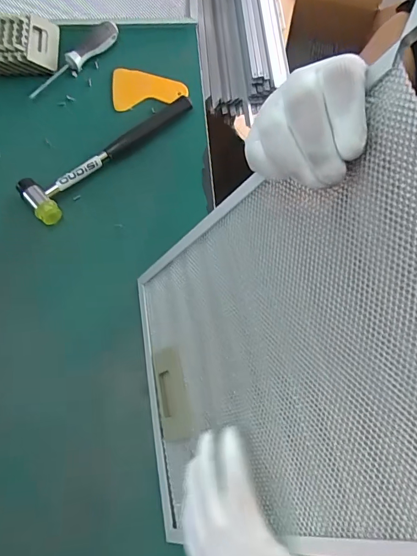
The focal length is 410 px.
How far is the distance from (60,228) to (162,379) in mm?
220

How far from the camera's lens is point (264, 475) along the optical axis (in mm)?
301

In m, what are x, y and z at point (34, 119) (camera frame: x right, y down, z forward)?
(-0.227, -0.210, 0.532)

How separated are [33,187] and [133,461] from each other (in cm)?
32.3

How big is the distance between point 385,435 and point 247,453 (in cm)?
10.3

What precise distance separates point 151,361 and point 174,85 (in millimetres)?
374

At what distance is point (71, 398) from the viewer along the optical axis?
442mm

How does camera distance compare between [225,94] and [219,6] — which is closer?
[219,6]

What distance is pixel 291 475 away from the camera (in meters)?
0.29

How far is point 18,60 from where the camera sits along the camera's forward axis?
0.54 m

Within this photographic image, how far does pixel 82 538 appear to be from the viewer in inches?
15.46

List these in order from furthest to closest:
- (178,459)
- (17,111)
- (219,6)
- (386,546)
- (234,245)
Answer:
(219,6) > (17,111) > (178,459) > (234,245) > (386,546)

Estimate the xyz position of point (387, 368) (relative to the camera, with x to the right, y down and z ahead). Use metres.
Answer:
(0.117, 0.058, 0.268)

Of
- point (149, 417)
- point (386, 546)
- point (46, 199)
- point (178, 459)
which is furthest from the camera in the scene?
point (46, 199)

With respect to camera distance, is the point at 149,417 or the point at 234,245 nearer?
the point at 234,245

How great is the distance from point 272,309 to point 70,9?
0.86 m

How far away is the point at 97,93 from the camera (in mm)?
555

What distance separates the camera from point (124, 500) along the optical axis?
0.41 metres

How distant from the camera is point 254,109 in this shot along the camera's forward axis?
0.77m

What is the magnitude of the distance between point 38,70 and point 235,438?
533 mm

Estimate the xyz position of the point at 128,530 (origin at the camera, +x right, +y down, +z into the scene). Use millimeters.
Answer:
(-75, 235, 396)

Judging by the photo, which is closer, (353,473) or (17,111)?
(353,473)

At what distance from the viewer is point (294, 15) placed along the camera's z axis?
1.15m
